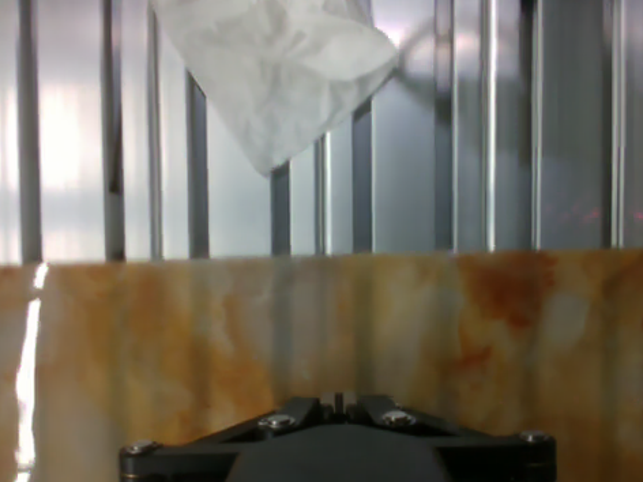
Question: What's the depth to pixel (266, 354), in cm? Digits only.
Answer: 30.1

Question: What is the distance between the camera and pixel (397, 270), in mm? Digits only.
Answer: 297

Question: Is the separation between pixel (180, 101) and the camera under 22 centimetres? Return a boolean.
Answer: False

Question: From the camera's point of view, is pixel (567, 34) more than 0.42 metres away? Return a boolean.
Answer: False

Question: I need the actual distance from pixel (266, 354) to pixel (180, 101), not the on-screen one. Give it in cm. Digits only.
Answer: 12.9

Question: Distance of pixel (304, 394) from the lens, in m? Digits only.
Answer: 0.302

